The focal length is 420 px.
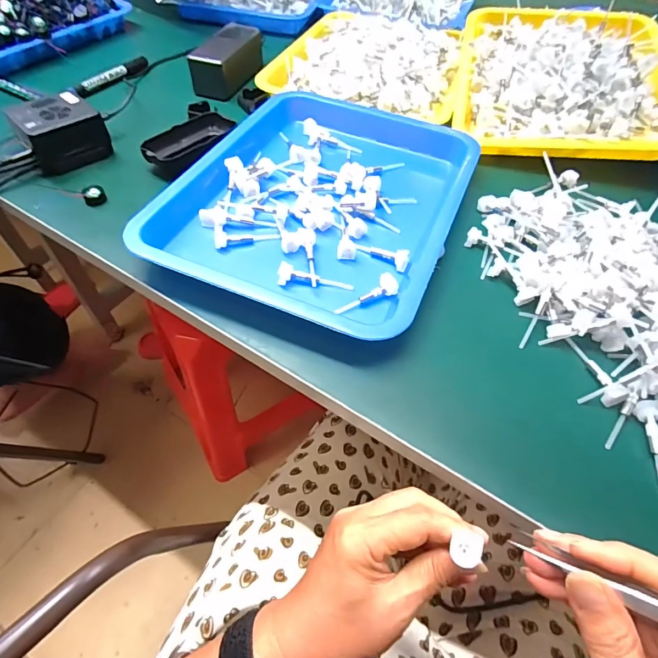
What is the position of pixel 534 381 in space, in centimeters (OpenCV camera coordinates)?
(16.6, 4.2, 33.7)

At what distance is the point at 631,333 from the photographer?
324 mm

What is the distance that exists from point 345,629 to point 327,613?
0.012 metres

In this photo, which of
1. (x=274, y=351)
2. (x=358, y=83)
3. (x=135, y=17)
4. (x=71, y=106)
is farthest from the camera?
(x=135, y=17)

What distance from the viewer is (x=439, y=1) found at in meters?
0.750

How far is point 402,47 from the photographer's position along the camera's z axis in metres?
0.590

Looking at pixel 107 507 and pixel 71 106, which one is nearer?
pixel 71 106

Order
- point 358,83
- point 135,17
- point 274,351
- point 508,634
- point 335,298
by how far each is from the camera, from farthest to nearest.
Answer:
1. point 135,17
2. point 358,83
3. point 508,634
4. point 335,298
5. point 274,351

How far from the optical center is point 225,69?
551mm

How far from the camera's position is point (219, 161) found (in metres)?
0.442

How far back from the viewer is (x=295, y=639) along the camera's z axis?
0.229 meters

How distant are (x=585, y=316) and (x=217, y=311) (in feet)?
0.989

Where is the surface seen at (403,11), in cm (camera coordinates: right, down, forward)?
(13.1, -55.3, 72.5)

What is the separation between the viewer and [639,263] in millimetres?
352

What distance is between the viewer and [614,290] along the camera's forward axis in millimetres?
335

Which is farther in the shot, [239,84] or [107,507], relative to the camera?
[107,507]

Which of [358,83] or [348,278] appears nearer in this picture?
[348,278]

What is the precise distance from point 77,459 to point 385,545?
1.010 meters

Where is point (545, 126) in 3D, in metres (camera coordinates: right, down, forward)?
(0.263, -0.247, 0.507)

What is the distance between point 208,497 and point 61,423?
19.95 inches

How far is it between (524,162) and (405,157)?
14.7 cm

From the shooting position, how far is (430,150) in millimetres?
497

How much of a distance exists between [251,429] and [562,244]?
2.320ft
